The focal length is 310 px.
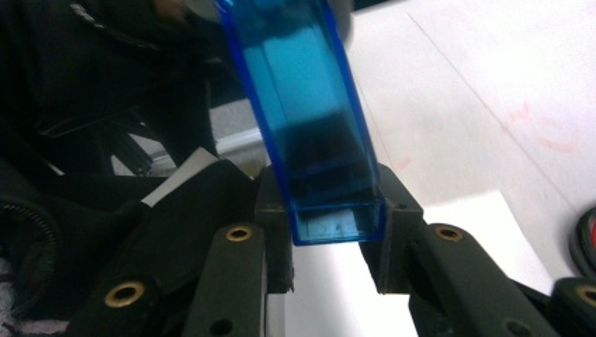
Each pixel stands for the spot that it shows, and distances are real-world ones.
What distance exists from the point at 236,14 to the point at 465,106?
0.813 ft

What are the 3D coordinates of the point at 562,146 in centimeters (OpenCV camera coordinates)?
(18.5, -1.5, 21.2)

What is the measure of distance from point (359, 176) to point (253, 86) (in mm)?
36

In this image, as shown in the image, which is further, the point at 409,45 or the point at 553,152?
the point at 409,45

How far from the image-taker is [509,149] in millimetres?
222

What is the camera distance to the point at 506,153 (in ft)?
0.72

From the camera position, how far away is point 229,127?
150.4cm

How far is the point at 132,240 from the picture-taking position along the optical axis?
276mm

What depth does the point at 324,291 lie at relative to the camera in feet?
0.64

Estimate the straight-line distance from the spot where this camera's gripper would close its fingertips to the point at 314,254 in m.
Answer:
0.11

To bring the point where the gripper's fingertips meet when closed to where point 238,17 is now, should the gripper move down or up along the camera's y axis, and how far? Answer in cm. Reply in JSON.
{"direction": "up", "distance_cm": 4.3}

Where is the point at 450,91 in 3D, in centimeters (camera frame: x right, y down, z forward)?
(14.0, -7.0, 27.9)

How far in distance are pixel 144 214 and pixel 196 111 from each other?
5.59 inches

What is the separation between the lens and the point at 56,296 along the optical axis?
23.2 cm

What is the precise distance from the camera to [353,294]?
7.41 inches

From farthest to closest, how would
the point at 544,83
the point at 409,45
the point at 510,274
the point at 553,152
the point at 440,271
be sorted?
the point at 409,45, the point at 544,83, the point at 553,152, the point at 510,274, the point at 440,271

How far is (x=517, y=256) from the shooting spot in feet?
0.57

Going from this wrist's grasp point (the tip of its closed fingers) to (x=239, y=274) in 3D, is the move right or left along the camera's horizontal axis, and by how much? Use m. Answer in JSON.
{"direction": "left", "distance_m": 0.020}

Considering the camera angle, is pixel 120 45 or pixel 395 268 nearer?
pixel 395 268

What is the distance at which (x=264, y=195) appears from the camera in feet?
0.28

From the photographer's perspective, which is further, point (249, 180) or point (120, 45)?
point (249, 180)

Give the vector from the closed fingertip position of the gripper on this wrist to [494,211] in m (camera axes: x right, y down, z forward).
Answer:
(0.118, 0.021, 0.083)

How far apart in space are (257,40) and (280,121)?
2.1cm

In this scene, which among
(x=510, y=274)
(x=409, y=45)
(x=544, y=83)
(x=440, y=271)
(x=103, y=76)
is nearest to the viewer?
(x=440, y=271)

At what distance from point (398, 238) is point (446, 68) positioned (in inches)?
11.15

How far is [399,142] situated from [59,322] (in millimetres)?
301

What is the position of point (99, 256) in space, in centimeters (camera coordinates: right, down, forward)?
(-16.8, 7.5, 25.7)
